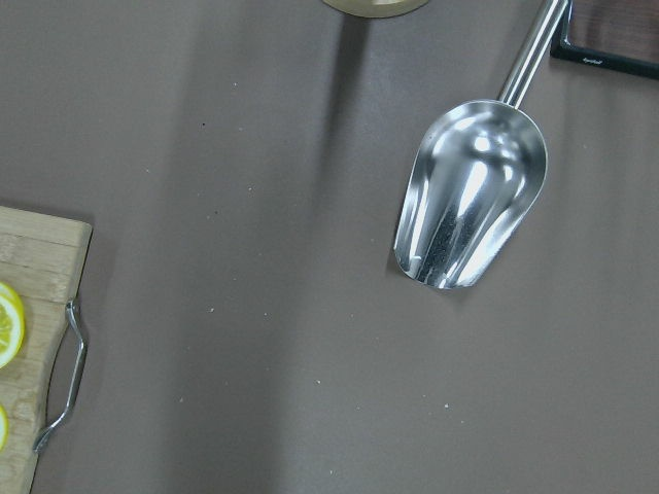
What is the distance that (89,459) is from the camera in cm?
36.9

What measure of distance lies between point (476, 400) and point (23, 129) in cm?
43.5

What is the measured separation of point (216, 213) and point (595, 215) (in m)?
0.32

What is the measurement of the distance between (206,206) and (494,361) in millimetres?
267

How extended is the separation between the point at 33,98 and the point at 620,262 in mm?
511

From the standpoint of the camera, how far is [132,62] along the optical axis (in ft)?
1.33

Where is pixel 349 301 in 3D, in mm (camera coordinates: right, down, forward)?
(15, 45, 388)

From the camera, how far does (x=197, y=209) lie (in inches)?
15.49

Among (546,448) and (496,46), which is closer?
(546,448)

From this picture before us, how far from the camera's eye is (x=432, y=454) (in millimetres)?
376

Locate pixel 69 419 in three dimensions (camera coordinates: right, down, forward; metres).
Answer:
(-0.205, 0.136, 0.372)

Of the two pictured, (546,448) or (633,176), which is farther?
(633,176)

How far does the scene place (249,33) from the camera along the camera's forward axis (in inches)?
16.21

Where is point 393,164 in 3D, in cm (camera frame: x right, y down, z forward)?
(5.3, -6.9, 40.2)

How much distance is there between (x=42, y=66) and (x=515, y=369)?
18.46 inches

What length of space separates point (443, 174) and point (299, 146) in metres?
0.12

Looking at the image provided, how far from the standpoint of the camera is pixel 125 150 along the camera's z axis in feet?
1.30

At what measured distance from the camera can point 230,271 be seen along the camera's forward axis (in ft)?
1.27

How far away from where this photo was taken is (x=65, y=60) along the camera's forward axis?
1.328ft

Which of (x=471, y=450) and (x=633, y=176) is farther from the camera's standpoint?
(x=633, y=176)

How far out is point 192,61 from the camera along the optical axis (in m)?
0.41
